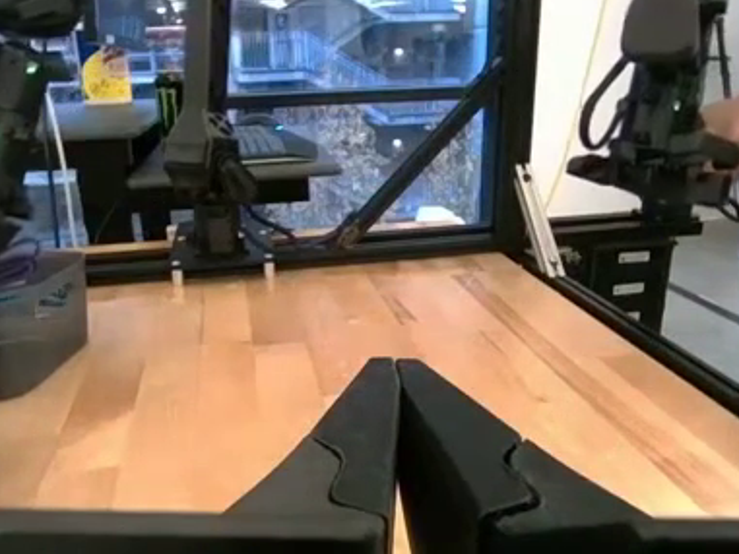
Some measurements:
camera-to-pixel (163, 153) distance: 0.697 metres
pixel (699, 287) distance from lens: 3.204 metres
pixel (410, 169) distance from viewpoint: 0.764 metres
